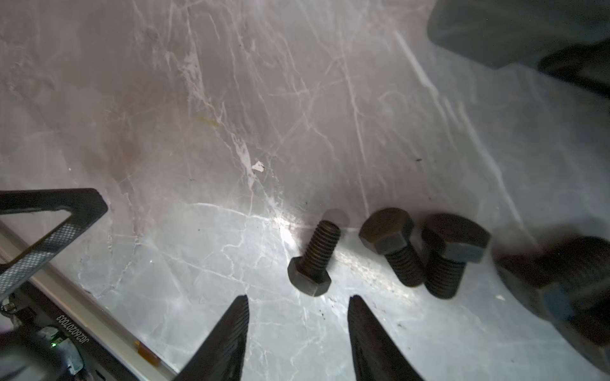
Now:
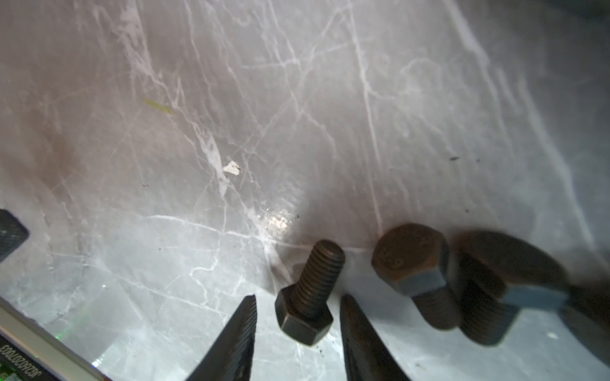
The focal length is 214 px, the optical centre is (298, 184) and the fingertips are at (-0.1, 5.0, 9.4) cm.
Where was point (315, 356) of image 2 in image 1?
[318, 319]
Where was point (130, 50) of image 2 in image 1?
[189, 82]
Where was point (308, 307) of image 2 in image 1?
[312, 269]
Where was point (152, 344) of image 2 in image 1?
[185, 311]
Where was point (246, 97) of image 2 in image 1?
[271, 115]
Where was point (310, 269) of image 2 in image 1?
[314, 241]
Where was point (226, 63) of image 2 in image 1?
[258, 92]
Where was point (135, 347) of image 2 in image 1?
[171, 315]
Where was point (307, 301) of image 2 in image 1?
[311, 264]
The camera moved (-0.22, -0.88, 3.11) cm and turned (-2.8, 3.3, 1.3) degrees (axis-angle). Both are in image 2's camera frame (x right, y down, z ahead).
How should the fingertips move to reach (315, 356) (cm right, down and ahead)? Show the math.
Match in image 1: (318, 319)
Lens distortion: small
Without the rotation = (318, 319) rotated by (2.8, -3.3, -1.3) degrees = (308, 304)
Disparity in y = 304 - 356 = -52 px
Pixels from centre = 304 - 184 = 120 px
Depth = (focal length * move down - pixels from centre * move ahead) / disparity = (214 * (-0.88) - 120 * 3.11) / (-52) = (-188.32 - 373.2) / (-52) = -561.52 / (-52) = 10.8 cm
Right of the camera: about 0.9 cm
Down from the camera: about 8.1 cm
From the fingertips = (right, down, depth) - fingertips = (0.9, 8.1, 10.8) - (-0.1, 5.0, 9.4) = (1.0, 3.1, 1.4) cm
Would closing now pinch that exact spot? no
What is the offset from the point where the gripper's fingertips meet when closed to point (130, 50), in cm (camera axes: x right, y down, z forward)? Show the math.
Match in image 1: (189, 82)
Lens distortion: small
Without the rotation = (189, 82) rotated by (2.8, -3.3, -1.3) degrees = (167, 68)
Disparity in x = 167 - 130 = 37 px
Pixels from centre = 167 - 298 = -131 px
Depth = (focal length * move right - pixels from centre * move ahead) / disparity = (214 * (-0.22) - (-131) * 3.11) / 37 = (-47.08 - (-407.41)) / 37 = 360.33 / 37 = 9.7 cm
Right of the camera: about -7.6 cm
Down from the camera: about -5.7 cm
From the fingertips = (right, down, depth) - fingertips = (-7.6, -5.7, 9.7) - (-0.1, 5.0, 9.4) = (-7.5, -10.7, 0.3) cm
Would closing now pinch that exact spot? no
